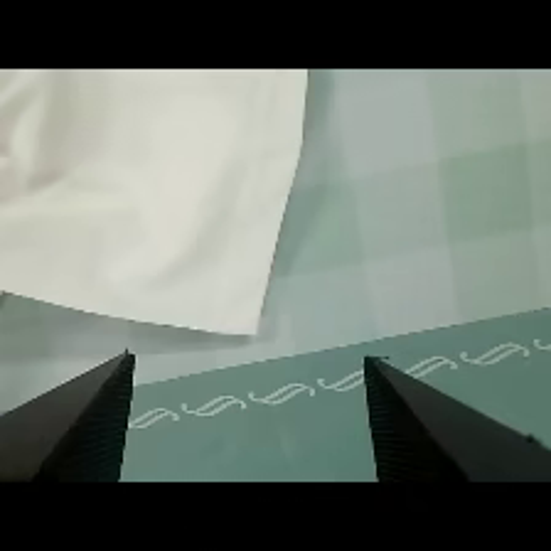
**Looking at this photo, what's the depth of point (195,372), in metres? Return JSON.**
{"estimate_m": 0.288}

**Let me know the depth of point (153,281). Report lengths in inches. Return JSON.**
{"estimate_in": 11.0}

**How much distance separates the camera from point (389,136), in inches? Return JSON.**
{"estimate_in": 10.2}

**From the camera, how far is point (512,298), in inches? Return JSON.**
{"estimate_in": 10.8}

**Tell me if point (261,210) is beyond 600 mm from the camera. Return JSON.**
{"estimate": false}

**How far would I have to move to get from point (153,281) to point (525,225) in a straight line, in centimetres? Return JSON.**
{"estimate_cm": 17.2}

